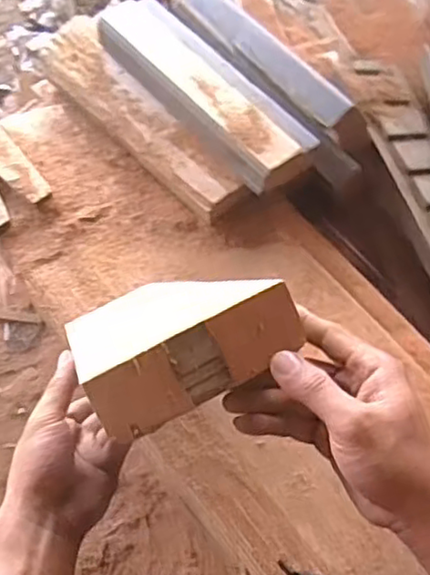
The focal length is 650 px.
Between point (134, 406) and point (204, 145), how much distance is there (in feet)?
2.364

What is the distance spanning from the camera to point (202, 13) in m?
1.193

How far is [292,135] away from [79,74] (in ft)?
1.319

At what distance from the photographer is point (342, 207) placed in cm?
106.8

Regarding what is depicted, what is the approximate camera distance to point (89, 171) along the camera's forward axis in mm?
1117

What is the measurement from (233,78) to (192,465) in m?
0.594

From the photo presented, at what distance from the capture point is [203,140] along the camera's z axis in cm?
104.0

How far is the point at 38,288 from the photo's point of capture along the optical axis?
101.9 centimetres

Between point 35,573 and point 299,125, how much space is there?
791mm

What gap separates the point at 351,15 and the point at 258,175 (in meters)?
0.499

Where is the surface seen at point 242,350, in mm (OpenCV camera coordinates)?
(16, 41, 400)

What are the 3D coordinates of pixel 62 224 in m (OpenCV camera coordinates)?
(-0.250, -0.096, 1.063)

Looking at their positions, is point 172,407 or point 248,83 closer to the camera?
point 172,407

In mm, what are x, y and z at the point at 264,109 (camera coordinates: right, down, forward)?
(71, -258, 1030)

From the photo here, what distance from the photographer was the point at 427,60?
1.169 metres

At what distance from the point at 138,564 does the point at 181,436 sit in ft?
2.228

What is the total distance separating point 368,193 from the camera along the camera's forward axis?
1.066 m

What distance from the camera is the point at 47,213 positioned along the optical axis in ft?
3.523

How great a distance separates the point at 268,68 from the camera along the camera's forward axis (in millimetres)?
1101
